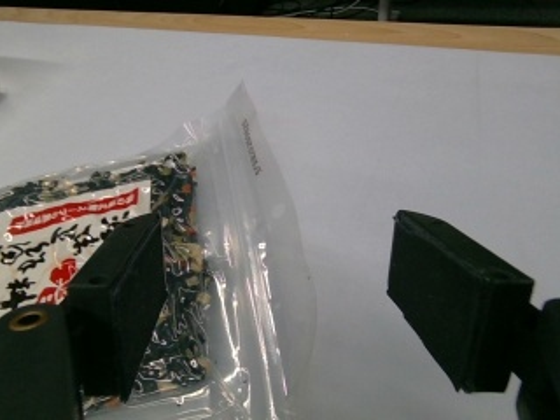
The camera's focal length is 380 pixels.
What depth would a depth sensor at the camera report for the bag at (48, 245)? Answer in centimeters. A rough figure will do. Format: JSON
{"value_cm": 19}

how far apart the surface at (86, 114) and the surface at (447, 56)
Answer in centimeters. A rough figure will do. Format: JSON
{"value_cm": 28}

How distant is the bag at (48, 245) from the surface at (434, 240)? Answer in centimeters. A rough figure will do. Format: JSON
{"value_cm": 19}

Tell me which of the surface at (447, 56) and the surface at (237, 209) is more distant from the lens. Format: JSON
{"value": "surface at (447, 56)"}

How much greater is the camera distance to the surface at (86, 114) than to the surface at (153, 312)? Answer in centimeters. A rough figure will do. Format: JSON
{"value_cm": 22}

